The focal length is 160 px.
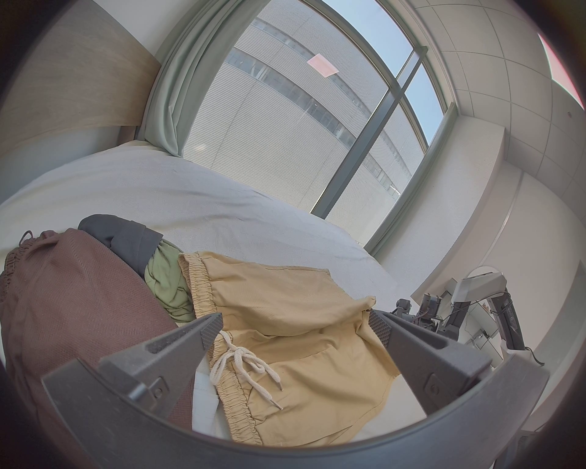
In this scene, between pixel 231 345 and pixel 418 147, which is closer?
pixel 231 345

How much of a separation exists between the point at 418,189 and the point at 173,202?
243.0 centimetres

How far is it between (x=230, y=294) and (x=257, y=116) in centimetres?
116.5

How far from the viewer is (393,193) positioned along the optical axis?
179.2 centimetres

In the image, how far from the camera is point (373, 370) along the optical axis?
0.862 ft

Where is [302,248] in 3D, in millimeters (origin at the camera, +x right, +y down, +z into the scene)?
(38, 54, 628)

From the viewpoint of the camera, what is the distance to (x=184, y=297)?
19.2 centimetres

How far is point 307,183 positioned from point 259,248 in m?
1.079

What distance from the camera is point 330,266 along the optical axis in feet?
2.068

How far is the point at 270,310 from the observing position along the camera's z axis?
0.217m

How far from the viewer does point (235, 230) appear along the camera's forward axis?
0.464m

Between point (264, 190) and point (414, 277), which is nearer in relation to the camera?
point (264, 190)

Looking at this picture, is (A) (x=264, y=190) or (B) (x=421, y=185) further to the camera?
(B) (x=421, y=185)

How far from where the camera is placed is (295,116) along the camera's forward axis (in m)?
1.018

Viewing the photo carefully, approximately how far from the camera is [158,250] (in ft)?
0.682

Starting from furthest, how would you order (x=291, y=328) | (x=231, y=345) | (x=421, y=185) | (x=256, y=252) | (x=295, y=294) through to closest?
(x=421, y=185) > (x=256, y=252) > (x=295, y=294) > (x=291, y=328) > (x=231, y=345)

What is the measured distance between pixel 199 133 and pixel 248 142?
343 mm

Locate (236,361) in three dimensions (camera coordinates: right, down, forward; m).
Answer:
(-0.065, 0.145, 0.144)

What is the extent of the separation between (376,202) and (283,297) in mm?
1841

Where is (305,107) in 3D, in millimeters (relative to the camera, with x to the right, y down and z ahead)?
(101, -977, 998)

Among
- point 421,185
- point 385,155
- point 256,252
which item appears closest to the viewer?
point 256,252

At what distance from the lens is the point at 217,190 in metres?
0.643

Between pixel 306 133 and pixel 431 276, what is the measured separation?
2190mm
